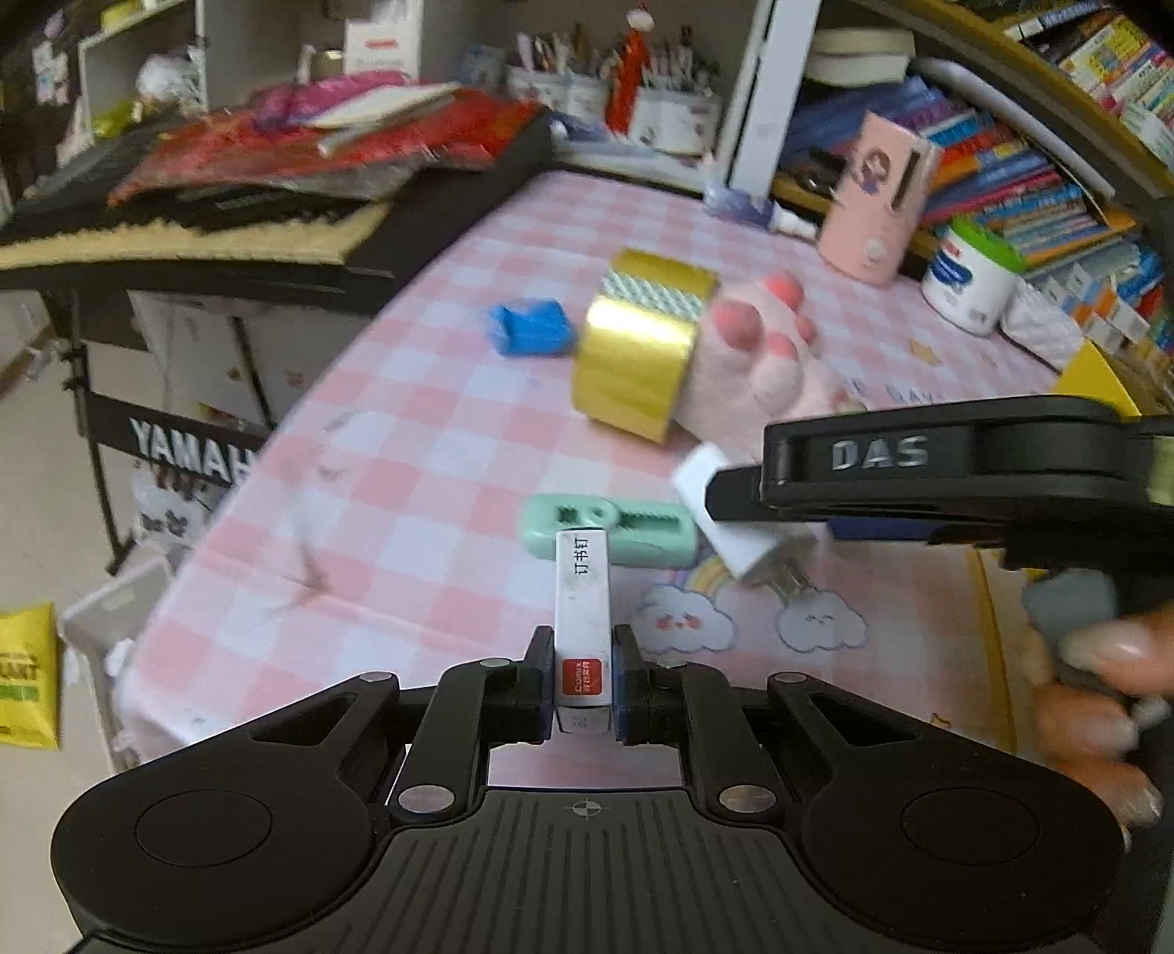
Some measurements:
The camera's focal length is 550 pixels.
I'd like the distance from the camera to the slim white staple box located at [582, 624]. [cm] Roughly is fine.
13
